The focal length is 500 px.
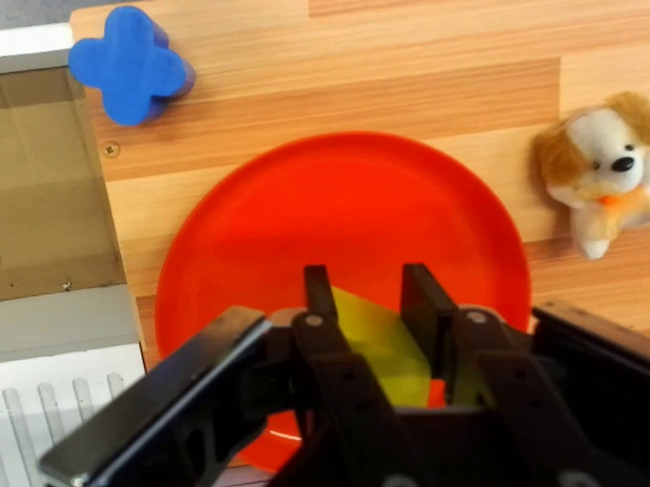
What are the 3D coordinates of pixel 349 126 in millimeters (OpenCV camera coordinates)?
(11, -56, 238)

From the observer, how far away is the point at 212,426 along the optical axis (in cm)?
10.5

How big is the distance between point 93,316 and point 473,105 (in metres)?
0.251

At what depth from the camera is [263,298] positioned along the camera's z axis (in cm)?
25.3

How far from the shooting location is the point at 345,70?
231 mm

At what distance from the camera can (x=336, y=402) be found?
87mm

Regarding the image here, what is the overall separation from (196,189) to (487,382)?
176mm

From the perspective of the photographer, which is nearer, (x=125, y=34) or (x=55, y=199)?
(x=125, y=34)

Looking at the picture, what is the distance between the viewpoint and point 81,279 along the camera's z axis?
34.1cm

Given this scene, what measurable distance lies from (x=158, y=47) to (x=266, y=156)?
63 mm

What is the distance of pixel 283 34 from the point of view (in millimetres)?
223

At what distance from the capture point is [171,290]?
0.239m

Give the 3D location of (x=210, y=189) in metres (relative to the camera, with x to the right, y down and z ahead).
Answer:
(-0.056, -0.026, 0.237)

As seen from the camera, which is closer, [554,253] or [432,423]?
[432,423]

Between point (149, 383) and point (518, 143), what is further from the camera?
point (518, 143)

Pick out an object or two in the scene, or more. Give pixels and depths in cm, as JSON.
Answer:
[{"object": "red plate", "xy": [342, 202], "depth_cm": 24.5}, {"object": "yellow block", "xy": [385, 352], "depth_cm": 14.8}]

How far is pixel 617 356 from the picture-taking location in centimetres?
11.5

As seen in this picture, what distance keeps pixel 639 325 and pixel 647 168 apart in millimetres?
110
